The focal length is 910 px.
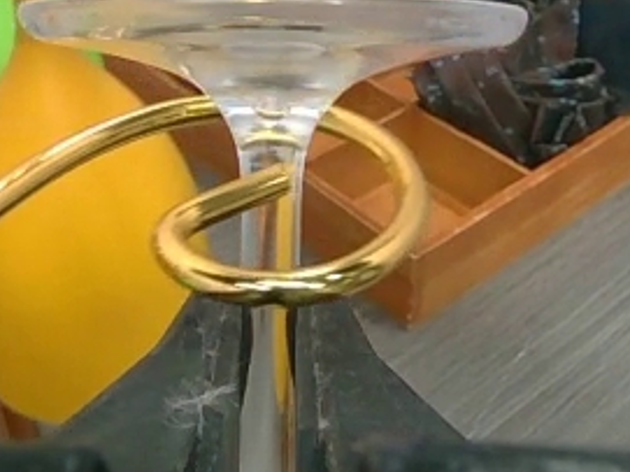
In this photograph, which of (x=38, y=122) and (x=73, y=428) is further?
(x=38, y=122)

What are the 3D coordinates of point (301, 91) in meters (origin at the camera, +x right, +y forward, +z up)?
(-0.002, 0.114, 0.018)

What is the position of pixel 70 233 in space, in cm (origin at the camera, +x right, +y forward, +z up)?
(-6.3, 23.2, 0.1)

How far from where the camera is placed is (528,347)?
17.29 inches

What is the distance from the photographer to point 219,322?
12.0cm

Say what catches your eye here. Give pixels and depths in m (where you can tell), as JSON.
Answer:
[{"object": "clear wine glass", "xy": [273, 47]}, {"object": "inverted orange plastic goblet", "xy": [80, 249], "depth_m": 0.234}]

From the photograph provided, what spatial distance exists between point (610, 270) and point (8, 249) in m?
0.337

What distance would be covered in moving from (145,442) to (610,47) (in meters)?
0.466

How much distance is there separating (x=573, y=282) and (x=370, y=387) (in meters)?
0.392

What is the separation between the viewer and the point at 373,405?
9.4 cm

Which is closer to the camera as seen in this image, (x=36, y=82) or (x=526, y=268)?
(x=36, y=82)

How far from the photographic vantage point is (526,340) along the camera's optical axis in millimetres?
442

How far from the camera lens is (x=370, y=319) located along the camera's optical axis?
452mm

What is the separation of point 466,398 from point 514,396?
2.2 cm

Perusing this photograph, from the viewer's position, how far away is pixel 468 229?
43.3cm

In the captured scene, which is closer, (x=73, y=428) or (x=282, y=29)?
(x=73, y=428)

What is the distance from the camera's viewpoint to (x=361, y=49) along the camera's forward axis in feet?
0.360

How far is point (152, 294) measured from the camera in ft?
0.819
